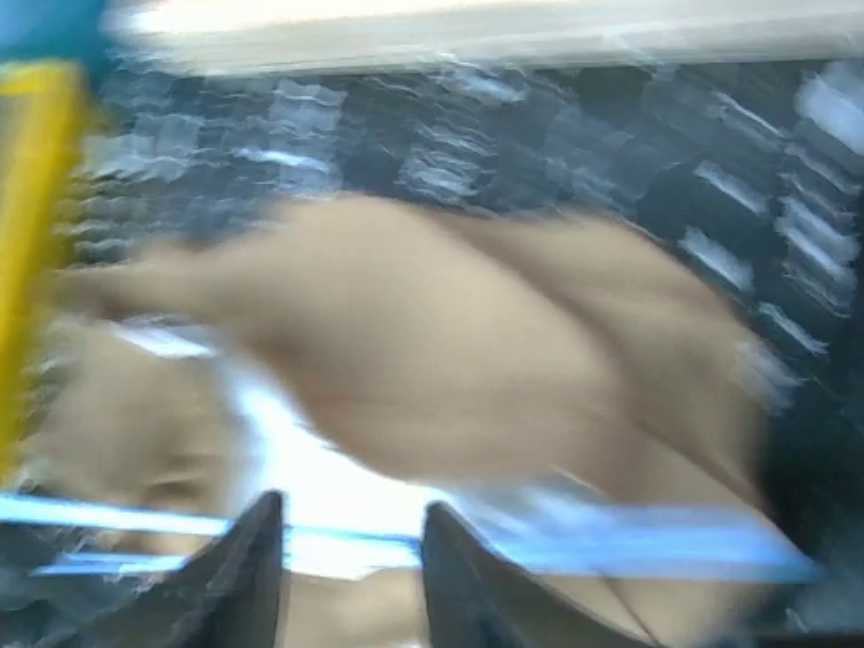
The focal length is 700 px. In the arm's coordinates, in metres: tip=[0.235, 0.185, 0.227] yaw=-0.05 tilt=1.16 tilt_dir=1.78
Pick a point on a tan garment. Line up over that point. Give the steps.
Tan garment: pixel (457, 348)
Going straight down, the gripper lands at: (543, 540)
Offset right in the picture ≈ -0.029 m
Offset up in the picture ≈ 0.081 m
Picture right, in the arm's axes = (cos(yaw), sin(yaw)) = (cos(-0.05), sin(-0.05)) = (0.999, -0.050)
Picture up, in the arm's axes = (-sin(yaw), cos(yaw)) = (0.050, 0.999)
Move = offset right × picture right + offset up × picture up = -0.029 × (0.999, -0.050) + 0.081 × (0.050, 0.999) = (-0.025, 0.082) m
Target = tip + move = (0.235, 0.185) + (-0.025, 0.082) = (0.210, 0.267) m
Length of the move = √((-0.025)² + 0.082²) = 0.086 m
Lined up before moving (within 0.02 m)? 0.086 ≥ 0.02, so no
